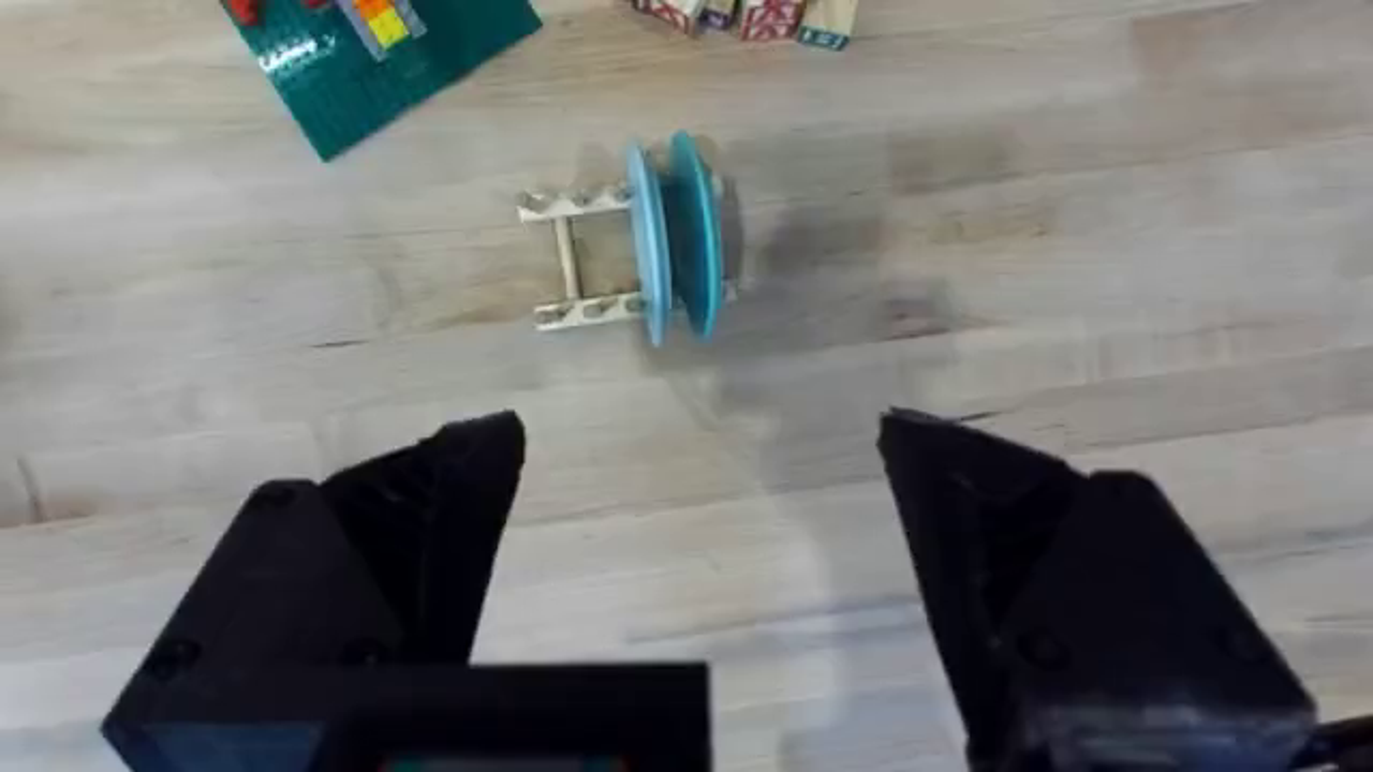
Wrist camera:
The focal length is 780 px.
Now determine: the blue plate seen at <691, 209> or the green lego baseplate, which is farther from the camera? green lego baseplate
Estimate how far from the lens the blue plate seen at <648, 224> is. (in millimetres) 385
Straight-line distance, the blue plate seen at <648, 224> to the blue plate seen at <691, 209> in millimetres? 27
